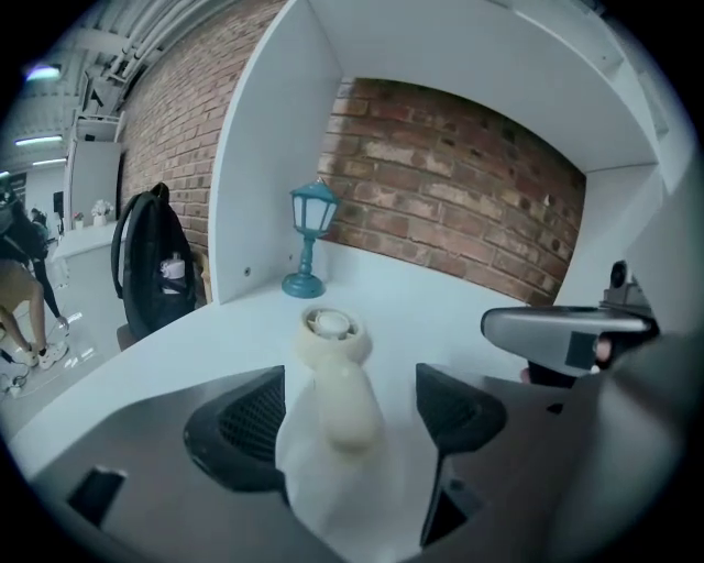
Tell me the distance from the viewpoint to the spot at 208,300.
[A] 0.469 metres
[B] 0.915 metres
A
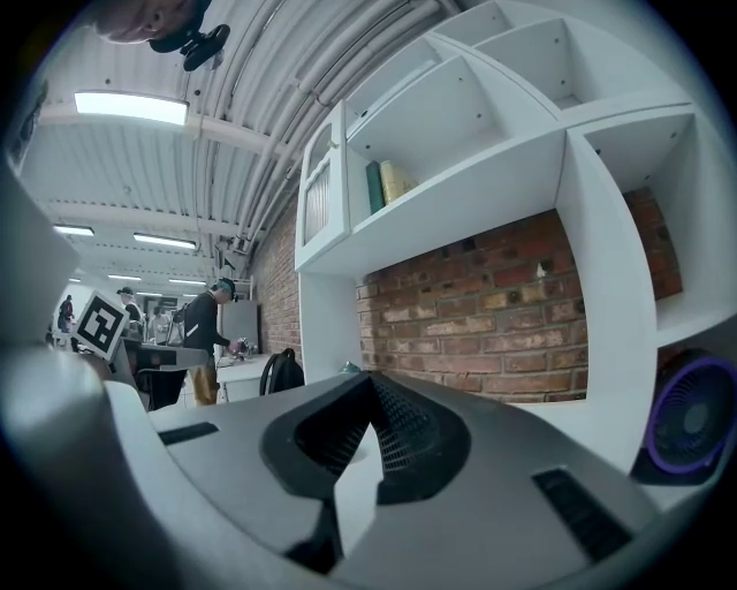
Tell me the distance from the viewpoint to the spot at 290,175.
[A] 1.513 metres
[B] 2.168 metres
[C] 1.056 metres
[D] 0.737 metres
A
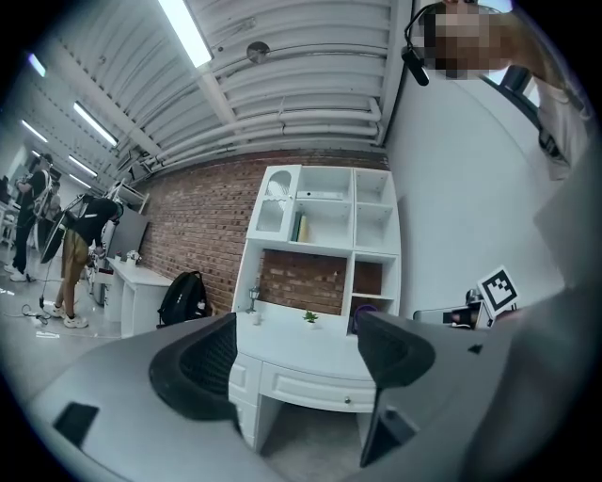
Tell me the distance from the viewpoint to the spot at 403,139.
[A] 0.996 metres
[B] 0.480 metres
A
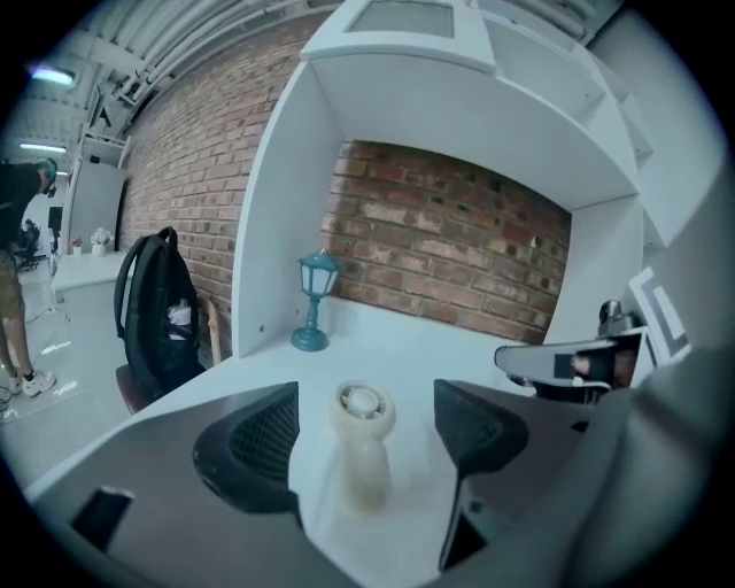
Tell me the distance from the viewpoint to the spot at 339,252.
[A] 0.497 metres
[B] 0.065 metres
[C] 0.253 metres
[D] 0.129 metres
A
